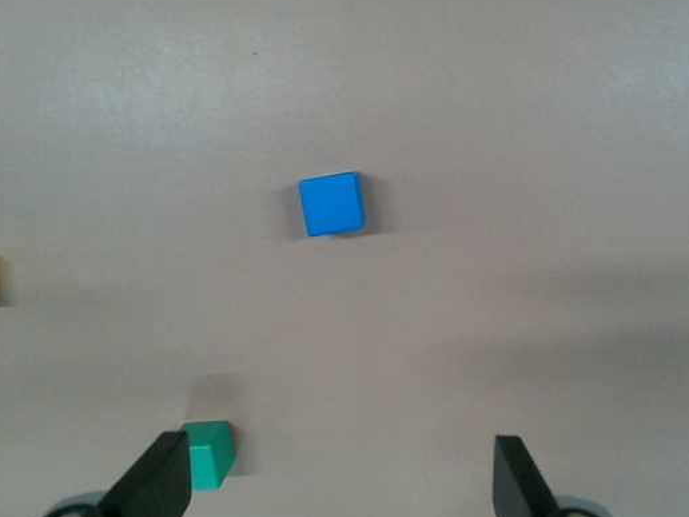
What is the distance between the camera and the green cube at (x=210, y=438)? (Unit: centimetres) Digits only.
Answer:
51.8
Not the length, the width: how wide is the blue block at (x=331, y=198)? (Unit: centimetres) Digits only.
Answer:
5.1
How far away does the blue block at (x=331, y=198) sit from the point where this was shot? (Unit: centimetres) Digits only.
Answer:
44.5
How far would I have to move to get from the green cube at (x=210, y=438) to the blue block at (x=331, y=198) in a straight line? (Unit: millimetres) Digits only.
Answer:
277
